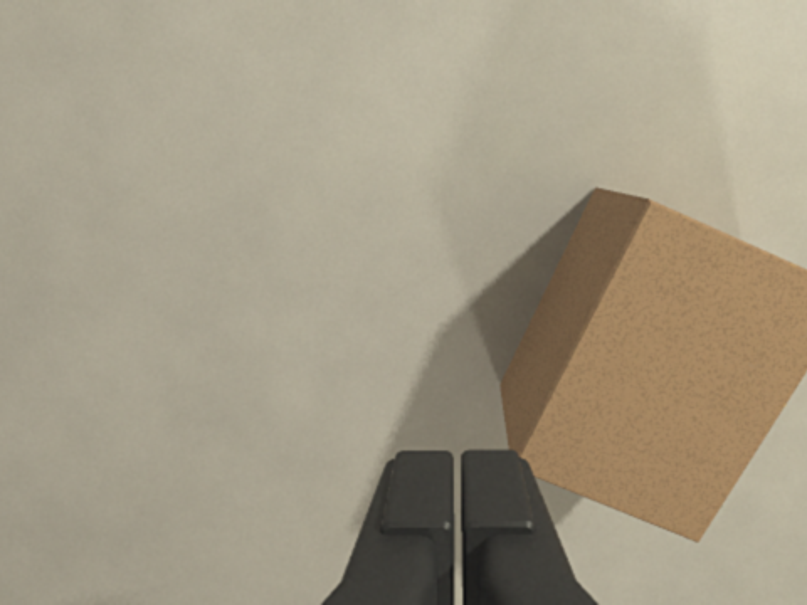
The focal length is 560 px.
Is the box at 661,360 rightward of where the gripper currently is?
Yes.
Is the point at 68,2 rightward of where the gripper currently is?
No.
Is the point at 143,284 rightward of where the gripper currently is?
No.
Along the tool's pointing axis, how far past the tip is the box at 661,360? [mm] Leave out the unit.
68
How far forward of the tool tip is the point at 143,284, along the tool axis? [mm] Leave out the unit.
136
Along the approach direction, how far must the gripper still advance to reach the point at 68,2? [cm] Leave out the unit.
13.5
